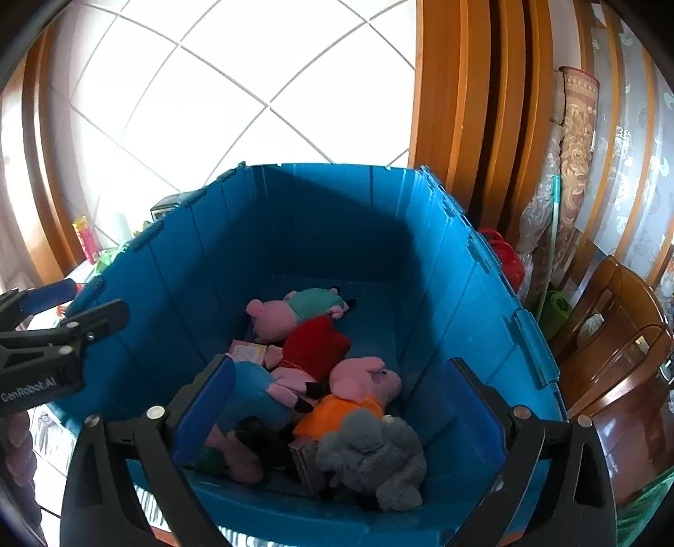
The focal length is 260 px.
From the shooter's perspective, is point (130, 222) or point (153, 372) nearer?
point (153, 372)

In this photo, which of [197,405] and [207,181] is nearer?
[197,405]

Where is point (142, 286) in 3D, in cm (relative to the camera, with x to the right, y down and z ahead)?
(-22.6, 0.2, 23.9)

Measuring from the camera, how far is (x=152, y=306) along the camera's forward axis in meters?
0.255

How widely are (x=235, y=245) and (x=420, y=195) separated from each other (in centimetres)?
36.6

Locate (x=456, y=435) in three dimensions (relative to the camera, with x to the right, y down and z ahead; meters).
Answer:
(0.114, 0.144, 0.198)

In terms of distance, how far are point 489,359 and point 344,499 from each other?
281 mm

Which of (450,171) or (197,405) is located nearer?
(197,405)

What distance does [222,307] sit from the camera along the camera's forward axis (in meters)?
0.427

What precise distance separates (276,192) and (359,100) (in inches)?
16.42

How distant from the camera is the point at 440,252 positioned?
32.7 cm

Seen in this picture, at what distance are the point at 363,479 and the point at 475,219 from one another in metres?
0.850

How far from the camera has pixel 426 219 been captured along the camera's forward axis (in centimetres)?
40.3

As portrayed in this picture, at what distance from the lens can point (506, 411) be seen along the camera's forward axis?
0.215 ft

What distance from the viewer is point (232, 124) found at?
65.0 cm

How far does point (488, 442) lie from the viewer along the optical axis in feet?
0.209

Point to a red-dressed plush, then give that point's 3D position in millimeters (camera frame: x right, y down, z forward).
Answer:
[316, 344], at (-34, 97, 411)

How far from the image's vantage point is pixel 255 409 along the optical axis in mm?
267
